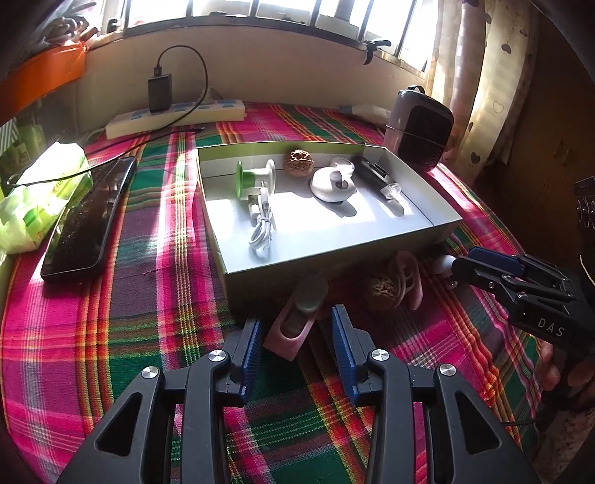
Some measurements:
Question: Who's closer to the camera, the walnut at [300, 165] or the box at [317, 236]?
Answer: box

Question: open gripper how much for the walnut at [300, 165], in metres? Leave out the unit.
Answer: 0.027

